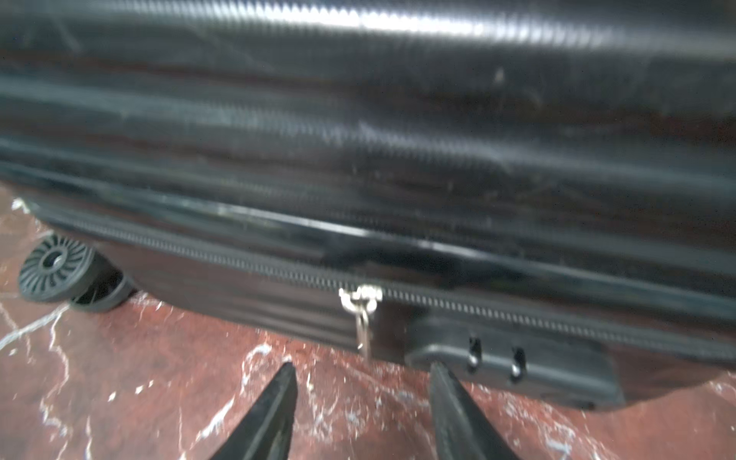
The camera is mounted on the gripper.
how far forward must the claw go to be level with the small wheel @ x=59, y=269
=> approx. 7.9 centimetres
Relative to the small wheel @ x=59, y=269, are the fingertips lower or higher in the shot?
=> lower
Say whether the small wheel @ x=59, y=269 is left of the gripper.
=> yes
